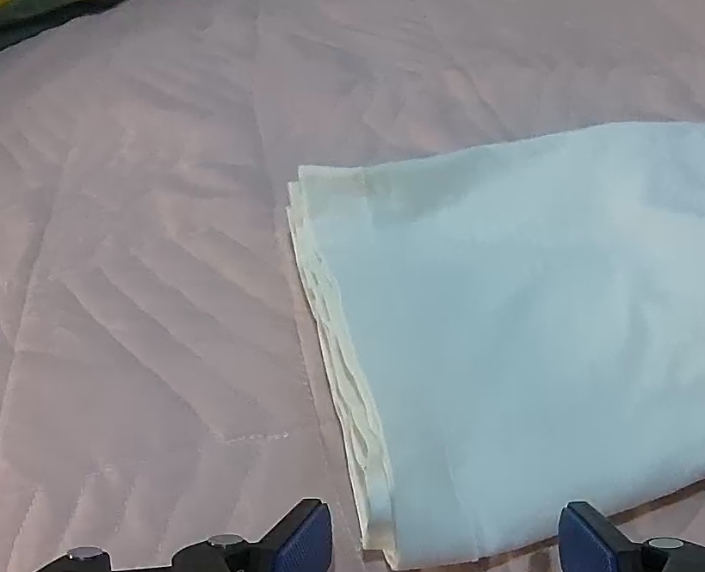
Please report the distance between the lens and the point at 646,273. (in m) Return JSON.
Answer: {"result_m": 0.221}
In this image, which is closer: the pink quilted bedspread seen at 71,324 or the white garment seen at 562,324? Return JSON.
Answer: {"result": "white garment"}
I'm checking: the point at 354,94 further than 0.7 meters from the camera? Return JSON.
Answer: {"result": false}
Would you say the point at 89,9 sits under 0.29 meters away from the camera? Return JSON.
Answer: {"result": false}
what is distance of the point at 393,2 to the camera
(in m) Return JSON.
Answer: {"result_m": 0.514}
